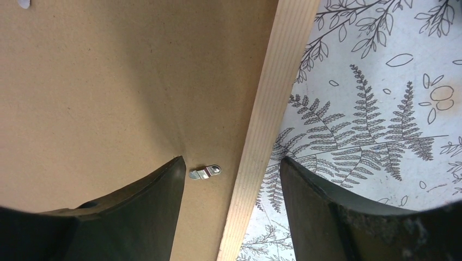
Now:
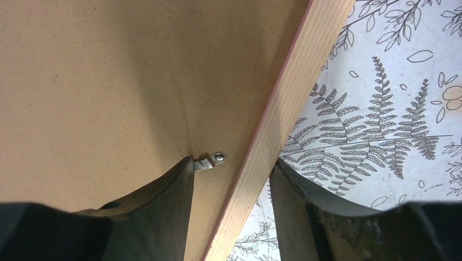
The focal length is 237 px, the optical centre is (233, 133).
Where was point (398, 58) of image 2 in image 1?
[376, 64]
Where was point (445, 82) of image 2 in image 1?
[431, 83]
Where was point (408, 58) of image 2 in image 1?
[387, 63]
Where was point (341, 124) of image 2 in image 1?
[329, 131]
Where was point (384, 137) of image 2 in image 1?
[375, 141]
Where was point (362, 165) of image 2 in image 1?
[356, 168]
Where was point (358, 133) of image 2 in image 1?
[348, 139]
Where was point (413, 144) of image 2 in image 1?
[407, 146]
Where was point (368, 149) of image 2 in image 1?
[360, 153]
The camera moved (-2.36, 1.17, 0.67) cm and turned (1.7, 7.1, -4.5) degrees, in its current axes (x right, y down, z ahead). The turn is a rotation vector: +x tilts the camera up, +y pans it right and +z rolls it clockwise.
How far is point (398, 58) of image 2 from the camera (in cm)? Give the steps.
In image 1: (376, 64)
Lens distortion: small
Corrected for the turn = (376, 64) rotated by (-1.7, -7.1, 4.5) degrees = (342, 85)
Disparity in x = 342 - 398 = -56 px
Pixels from centre = 342 - 233 = 109 px
Depth = (focal length * move right - pixels from centre * move ahead) / disparity = (237 * (-2.36) - 109 * 0.67) / (-56) = (-559.32 - 73.03) / (-56) = -632.35 / (-56) = 11.3 cm
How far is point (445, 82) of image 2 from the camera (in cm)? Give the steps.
In image 1: (431, 83)
Lens distortion: small
Corrected for the turn = (431, 83) rotated by (-1.7, -7.1, 4.5) degrees = (388, 107)
Disparity in x = 388 - 445 = -57 px
Pixels from centre = 388 - 233 = 155 px
Depth = (focal length * move right - pixels from centre * move ahead) / disparity = (237 * (-2.36) - 155 * 0.67) / (-57) = (-559.32 - 103.85) / (-57) = -663.17 / (-57) = 11.6 cm
